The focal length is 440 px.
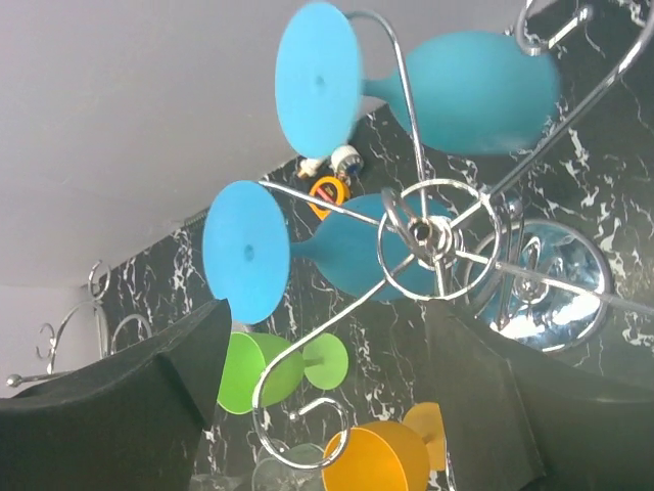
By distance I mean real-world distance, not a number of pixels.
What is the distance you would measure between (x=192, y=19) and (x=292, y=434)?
51.8cm

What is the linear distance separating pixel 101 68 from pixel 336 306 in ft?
1.27

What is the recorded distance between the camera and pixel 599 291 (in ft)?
1.39

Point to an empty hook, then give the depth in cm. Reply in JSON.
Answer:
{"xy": [307, 409], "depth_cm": 59.7}

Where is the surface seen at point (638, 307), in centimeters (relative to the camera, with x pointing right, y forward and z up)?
(29.2, 40.7, -5.8)

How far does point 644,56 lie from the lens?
1.442ft

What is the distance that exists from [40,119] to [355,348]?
0.45m

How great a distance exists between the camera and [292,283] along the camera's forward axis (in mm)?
647

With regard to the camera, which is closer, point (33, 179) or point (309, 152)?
point (309, 152)

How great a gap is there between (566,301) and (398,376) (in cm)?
21.2

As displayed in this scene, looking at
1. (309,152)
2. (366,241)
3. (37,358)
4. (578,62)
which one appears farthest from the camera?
(37,358)

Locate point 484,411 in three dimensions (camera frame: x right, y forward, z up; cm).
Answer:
(3.2, 9.0, -3.4)

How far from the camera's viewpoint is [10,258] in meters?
0.77

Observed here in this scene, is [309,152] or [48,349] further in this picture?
[48,349]

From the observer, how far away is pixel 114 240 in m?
0.81

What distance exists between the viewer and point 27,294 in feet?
2.96

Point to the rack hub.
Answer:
[425, 233]

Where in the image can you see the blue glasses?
(471, 92)

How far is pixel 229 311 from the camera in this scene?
148mm

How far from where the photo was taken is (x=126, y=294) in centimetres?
87.1
